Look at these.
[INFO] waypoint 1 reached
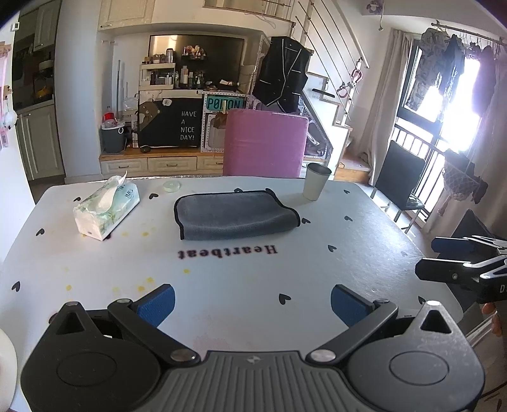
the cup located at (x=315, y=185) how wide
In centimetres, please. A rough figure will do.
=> 6 centimetres.
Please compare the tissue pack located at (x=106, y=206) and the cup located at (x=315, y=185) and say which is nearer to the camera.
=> The tissue pack.
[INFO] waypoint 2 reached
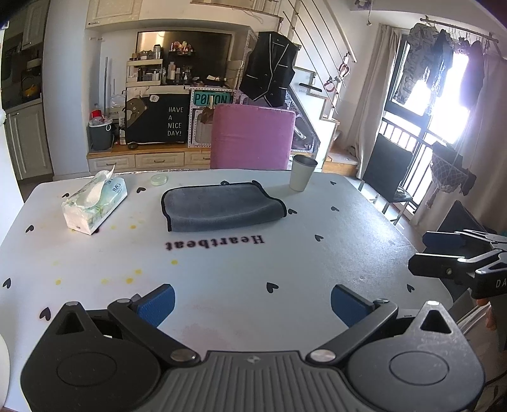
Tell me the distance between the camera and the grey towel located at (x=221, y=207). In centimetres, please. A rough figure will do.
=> 59 centimetres.
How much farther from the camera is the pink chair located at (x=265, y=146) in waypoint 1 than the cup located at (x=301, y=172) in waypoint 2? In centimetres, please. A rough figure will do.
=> 126 centimetres.
